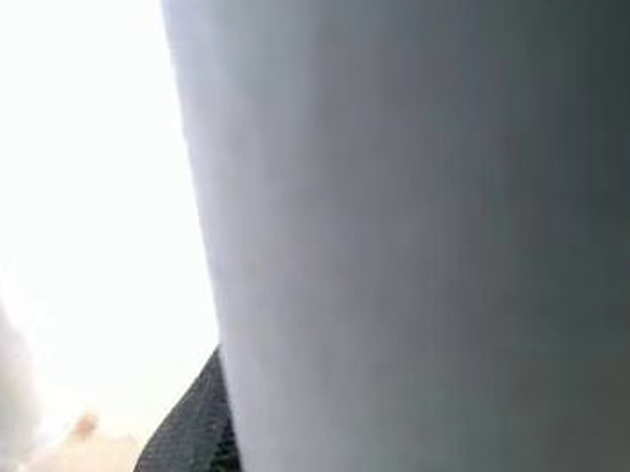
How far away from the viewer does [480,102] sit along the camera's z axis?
0.042m

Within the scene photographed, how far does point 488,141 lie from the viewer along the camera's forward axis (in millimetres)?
43

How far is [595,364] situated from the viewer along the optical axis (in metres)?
0.047

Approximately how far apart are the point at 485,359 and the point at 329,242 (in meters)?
0.014

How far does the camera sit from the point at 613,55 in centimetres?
3.8

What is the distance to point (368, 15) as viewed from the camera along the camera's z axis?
0.043 m

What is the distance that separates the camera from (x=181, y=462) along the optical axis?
0.229 feet

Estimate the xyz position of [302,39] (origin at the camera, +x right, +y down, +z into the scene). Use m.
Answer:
(-0.001, -0.012, 0.045)

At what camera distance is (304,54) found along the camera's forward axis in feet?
0.150

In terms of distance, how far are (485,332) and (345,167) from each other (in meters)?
0.015

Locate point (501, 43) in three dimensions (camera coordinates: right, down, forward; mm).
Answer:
(11, -11, 40)

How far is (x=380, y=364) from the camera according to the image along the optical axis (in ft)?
0.172

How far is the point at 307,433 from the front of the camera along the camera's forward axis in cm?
5.9

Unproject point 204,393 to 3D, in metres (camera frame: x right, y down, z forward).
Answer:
(-0.012, 0.017, 0.080)
